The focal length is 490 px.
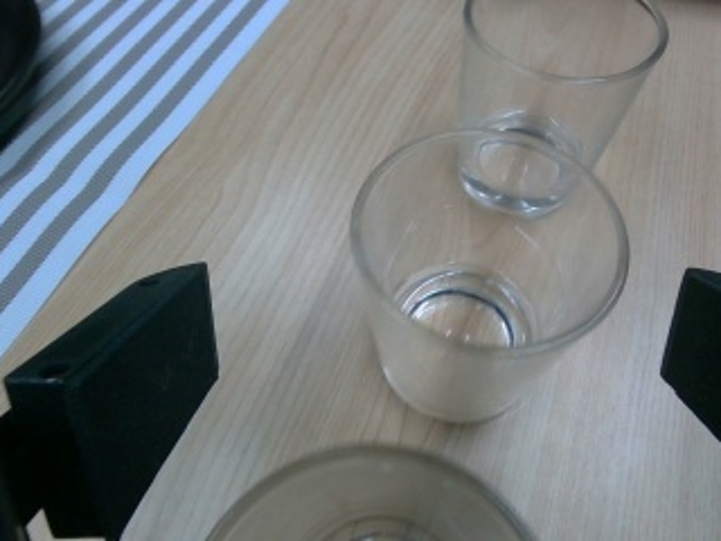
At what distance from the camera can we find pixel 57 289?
22.7 cm

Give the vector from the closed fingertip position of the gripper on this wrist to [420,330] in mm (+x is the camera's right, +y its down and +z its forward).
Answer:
(-4, 7, 2)

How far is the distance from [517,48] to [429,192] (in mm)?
106

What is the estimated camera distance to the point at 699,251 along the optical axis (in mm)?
215

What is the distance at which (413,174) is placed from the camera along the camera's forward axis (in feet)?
0.491

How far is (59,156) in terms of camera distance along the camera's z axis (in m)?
0.268

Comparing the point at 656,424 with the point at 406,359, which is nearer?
the point at 406,359

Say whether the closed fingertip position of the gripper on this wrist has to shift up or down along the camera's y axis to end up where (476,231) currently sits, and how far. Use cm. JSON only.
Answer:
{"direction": "up", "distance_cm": 2.2}

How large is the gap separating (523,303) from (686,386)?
0.115m

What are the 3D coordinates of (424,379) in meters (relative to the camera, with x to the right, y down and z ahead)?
(0.019, 0.032, 0.143)

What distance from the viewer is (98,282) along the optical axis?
22.7 cm

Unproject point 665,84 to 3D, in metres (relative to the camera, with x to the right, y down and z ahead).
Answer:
(0.179, -0.109, 0.272)

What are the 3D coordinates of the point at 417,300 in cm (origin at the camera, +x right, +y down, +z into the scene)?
(2.5, 1.3, 20.8)

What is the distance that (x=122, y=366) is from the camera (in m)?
0.068

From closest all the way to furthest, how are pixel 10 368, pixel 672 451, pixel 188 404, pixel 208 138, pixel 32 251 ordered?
pixel 188 404
pixel 672 451
pixel 10 368
pixel 32 251
pixel 208 138

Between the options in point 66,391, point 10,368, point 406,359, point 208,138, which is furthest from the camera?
point 208,138

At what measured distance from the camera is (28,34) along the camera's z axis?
0.925ft

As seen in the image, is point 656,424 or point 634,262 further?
point 634,262

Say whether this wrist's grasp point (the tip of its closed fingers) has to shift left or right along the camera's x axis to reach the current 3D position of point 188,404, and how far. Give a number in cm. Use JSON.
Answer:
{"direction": "left", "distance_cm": 4.7}

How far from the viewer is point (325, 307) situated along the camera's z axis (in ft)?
0.700

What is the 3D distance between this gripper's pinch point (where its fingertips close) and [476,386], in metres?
0.036

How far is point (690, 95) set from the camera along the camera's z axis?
266 millimetres

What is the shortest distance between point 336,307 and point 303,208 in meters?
0.057

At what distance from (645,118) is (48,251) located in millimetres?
314

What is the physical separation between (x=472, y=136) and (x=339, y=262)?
0.321 feet

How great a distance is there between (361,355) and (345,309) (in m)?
0.022

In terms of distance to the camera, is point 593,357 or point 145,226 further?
point 145,226
